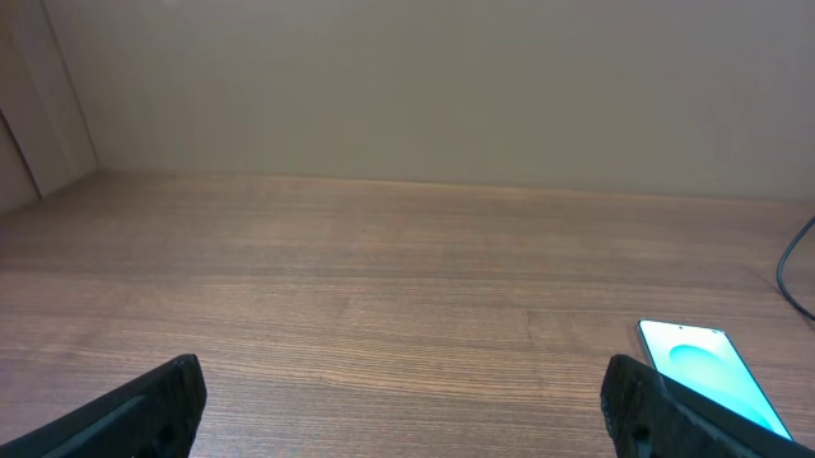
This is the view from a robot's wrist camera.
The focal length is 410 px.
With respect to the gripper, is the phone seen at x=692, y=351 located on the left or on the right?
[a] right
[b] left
[a]
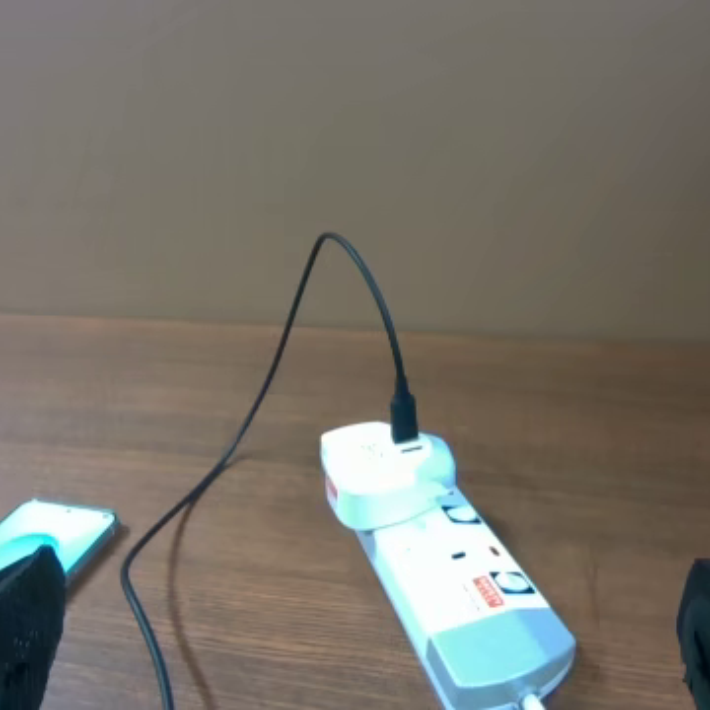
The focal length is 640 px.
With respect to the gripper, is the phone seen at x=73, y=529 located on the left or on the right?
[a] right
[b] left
[b]
